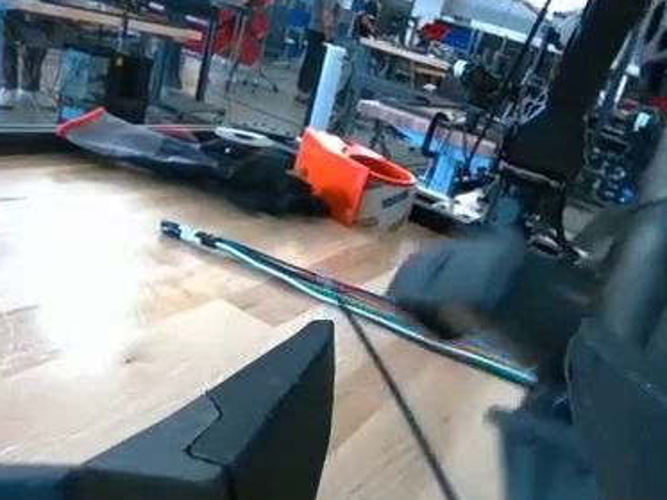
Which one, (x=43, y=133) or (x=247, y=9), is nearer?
(x=43, y=133)

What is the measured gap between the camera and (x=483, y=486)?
0.277m

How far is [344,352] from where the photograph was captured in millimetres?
365

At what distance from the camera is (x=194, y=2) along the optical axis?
4.263m

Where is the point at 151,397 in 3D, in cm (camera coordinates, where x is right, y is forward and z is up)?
(-8.6, 28.7, -7.0)

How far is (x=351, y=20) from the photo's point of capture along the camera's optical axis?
14.514ft

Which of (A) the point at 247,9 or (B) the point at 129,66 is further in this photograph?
(A) the point at 247,9

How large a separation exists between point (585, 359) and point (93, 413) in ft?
0.769

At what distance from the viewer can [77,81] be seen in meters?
3.813

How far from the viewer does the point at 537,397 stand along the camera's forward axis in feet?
0.542

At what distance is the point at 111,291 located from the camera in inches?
14.54

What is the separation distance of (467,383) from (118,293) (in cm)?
22.3

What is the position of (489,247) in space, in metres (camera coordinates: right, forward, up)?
(0.038, 0.139, 0.001)

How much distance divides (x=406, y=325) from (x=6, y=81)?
4.011 meters

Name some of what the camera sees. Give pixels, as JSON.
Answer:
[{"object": "cables", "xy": [292, 270]}]

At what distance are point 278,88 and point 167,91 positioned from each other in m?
0.827

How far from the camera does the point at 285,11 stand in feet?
14.926

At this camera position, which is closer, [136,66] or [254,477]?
[254,477]
